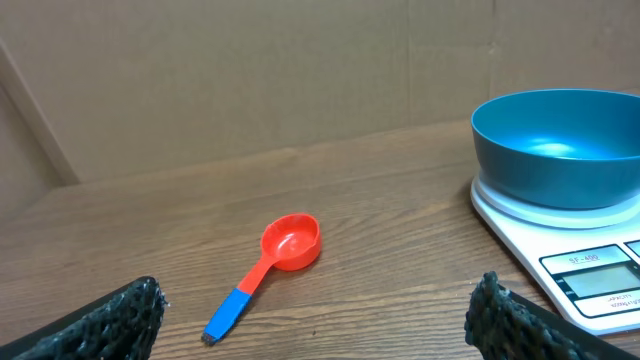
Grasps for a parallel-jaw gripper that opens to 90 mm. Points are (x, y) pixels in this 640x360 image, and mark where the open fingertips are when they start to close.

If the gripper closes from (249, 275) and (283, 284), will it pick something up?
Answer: Yes

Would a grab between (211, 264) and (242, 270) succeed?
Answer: No

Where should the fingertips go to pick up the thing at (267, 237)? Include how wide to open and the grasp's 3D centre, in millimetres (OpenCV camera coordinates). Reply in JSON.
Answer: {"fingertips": [[257, 256], [323, 267]], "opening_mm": 77, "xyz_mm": [-34, 84, 338]}

